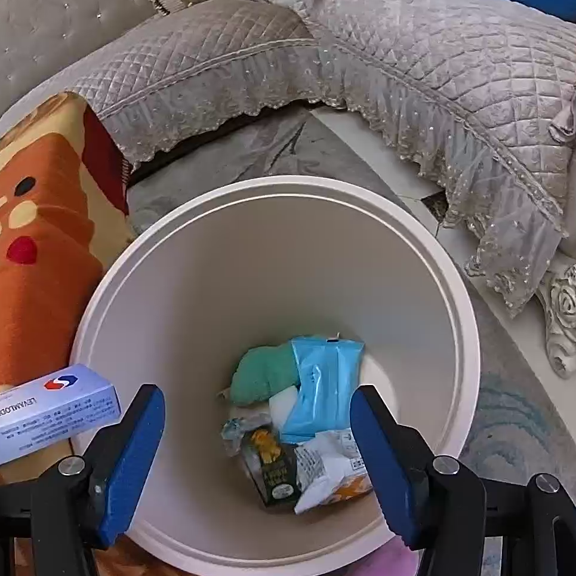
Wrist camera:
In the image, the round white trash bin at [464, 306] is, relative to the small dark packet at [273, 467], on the right.
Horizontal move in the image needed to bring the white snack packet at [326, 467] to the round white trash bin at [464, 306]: right.
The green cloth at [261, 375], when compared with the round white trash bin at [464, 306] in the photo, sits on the left.
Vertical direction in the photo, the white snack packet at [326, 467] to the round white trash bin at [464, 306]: up.
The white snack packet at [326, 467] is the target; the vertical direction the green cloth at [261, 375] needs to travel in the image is down.
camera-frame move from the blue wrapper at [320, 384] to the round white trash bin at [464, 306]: 4.0 centimeters to the right, 8.8 centimeters up and 21.2 centimeters back
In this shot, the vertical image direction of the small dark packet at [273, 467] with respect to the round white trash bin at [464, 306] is down.
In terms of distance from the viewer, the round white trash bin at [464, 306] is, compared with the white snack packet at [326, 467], closer.
